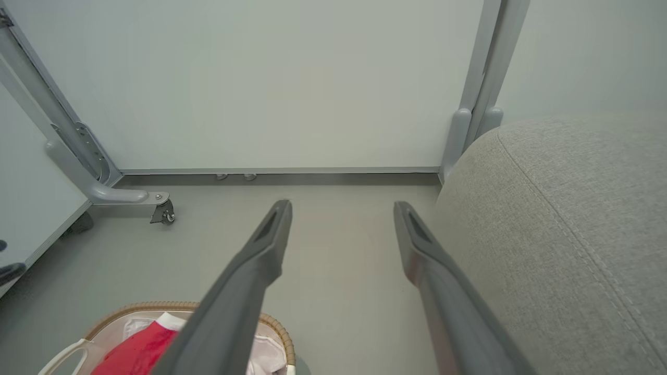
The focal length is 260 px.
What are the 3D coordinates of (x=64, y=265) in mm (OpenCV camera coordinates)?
(-664, 196, 601)

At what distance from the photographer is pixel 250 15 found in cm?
47.9

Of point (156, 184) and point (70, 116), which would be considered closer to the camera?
point (70, 116)

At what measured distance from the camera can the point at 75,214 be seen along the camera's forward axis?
61.2cm

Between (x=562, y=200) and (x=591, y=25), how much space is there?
0.482 meters

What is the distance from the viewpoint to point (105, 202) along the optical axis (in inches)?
25.55

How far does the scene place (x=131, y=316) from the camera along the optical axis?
35.5cm

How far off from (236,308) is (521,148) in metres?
0.323

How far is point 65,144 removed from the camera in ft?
2.010

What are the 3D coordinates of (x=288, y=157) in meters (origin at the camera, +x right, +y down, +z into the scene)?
(-0.116, -0.078, 0.680)

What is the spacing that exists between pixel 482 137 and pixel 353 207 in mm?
385

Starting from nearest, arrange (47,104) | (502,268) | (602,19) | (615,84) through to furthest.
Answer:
1. (502,268)
2. (602,19)
3. (615,84)
4. (47,104)

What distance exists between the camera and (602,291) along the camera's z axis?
0.162 m

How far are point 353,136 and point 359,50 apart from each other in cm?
19.3

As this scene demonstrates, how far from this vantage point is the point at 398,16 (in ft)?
1.525

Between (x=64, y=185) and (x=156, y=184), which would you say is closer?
(x=64, y=185)

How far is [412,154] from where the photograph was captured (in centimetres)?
64.9

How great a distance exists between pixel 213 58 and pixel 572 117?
617mm

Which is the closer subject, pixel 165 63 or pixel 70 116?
pixel 165 63

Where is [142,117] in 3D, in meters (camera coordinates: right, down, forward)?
(-0.481, -0.174, 0.634)

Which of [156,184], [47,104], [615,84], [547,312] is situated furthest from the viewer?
[156,184]

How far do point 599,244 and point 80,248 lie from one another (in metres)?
0.975

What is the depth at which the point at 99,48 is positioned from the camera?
530 mm
